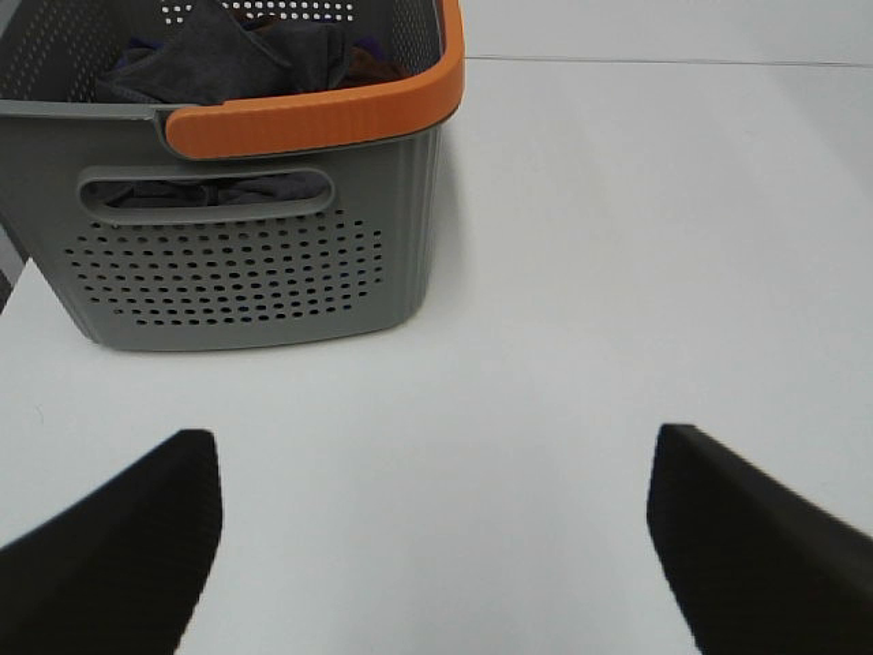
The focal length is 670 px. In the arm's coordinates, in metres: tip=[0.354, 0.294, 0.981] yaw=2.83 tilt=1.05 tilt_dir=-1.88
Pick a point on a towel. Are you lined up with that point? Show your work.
Towel: pixel (225, 59)
Spot straight below the gripper: below the picture
Error right in the picture ≈ -0.143 m
Error up in the picture ≈ 0.377 m
Picture right, in the arm's axes = (cos(yaw), sin(yaw)) = (cos(2.83), sin(2.83)) = (-0.952, 0.307)
Picture up, in the arm's axes = (-sin(yaw), cos(yaw)) = (-0.307, -0.952)
Move = error right × picture right + error up × picture up = -0.143 × (-0.952, 0.307) + 0.377 × (-0.307, -0.952) = (0.020, -0.403) m
Goal = tip + move = (0.354, 0.294) + (0.020, -0.403) = (0.374, -0.109) m
Length of the move = √(0.020² + (-0.403)²) = 0.403 m
Lined up (within 0.02 m)? 0.403 ≥ 0.02, so no
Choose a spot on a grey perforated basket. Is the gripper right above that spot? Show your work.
Grey perforated basket: pixel (259, 259)
Spot straight below the gripper: below the picture
Error right in the picture ≈ -0.093 m
Error up in the picture ≈ 0.200 m
Picture right, in the arm's axes = (cos(yaw), sin(yaw)) = (cos(2.83), sin(2.83)) = (-0.952, 0.307)
Picture up, in the arm's axes = (-sin(yaw), cos(yaw)) = (-0.307, -0.952)
Move = error right × picture right + error up × picture up = -0.093 × (-0.952, 0.307) + 0.200 × (-0.307, -0.952) = (0.027, -0.219) m
Goal = tip + move = (0.354, 0.294) + (0.027, -0.219) = (0.381, 0.075) m
Length of the move = √(0.027² + (-0.219)²) = 0.221 m
Lined up (within 0.02 m)? 0.221 ≥ 0.02, so no
